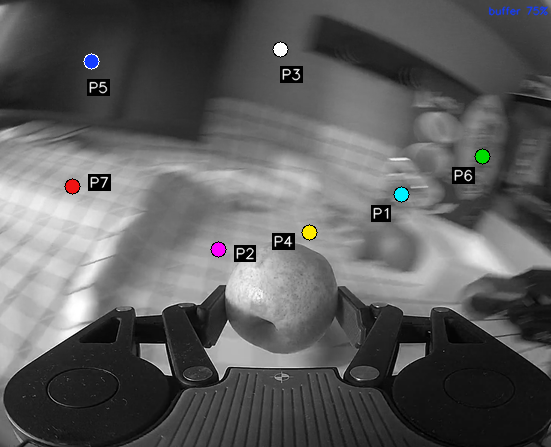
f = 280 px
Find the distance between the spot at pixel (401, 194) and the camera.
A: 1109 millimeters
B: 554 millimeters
B: 554 millimeters
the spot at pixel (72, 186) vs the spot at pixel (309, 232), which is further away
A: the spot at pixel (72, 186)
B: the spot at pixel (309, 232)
B: the spot at pixel (309, 232)
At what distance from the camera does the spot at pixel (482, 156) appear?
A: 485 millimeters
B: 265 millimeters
A: 485 millimeters
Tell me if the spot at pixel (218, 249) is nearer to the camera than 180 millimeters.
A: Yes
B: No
B: No
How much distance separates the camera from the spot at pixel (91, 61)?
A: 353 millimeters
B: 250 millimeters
A: 353 millimeters
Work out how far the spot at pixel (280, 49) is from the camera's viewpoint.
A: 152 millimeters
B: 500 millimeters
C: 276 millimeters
B: 500 millimeters
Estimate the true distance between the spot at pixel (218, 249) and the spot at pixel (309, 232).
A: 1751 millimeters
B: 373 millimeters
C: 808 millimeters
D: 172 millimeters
D: 172 millimeters
